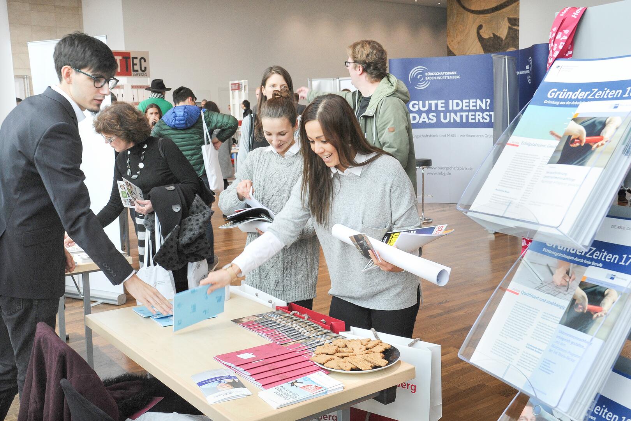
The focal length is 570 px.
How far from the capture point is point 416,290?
2160 millimetres

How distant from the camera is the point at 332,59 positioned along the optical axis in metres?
16.8

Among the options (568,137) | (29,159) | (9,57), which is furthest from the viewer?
(9,57)

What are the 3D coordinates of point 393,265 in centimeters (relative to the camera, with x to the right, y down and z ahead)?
(26, 18, 190)

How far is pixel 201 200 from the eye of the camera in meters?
3.03

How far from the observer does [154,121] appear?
21.1 ft

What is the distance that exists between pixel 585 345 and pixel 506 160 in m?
0.47

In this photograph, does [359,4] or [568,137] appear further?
[359,4]

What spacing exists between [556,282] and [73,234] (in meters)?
1.44

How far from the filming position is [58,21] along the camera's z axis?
13.2m

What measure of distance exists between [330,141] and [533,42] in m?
9.98

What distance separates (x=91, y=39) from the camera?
1.89 m

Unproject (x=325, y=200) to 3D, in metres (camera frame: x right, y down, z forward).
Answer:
(0.04, -0.04, 2.12)

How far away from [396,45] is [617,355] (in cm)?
1793

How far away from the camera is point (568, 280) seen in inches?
54.1

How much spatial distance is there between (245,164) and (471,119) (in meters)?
6.21

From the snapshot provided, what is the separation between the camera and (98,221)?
1904mm

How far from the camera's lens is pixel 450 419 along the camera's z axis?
2.78 metres

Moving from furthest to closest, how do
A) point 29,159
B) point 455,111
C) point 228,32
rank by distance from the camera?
point 228,32, point 455,111, point 29,159

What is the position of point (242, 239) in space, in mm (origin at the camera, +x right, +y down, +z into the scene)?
(-879, 346, 6895)

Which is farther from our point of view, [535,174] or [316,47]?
[316,47]

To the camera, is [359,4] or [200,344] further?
[359,4]

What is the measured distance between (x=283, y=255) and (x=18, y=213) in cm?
106
